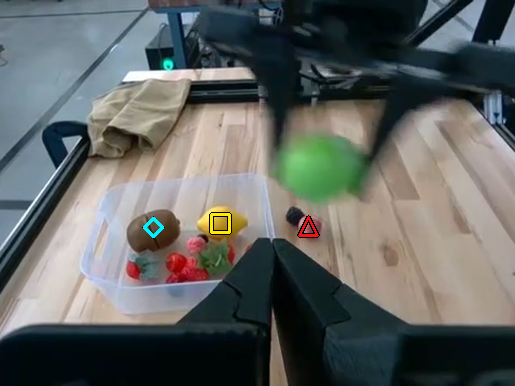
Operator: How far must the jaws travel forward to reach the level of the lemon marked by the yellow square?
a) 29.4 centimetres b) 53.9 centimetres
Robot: a
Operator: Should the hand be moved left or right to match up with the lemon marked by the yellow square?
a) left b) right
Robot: a
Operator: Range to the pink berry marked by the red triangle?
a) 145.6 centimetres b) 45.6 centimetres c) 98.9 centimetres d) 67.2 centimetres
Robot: b
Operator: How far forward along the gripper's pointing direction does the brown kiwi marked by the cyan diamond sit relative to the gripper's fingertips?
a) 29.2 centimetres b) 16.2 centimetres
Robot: a
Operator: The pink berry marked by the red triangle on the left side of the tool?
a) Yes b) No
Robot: b
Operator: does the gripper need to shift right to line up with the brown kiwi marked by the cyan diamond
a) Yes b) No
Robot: b
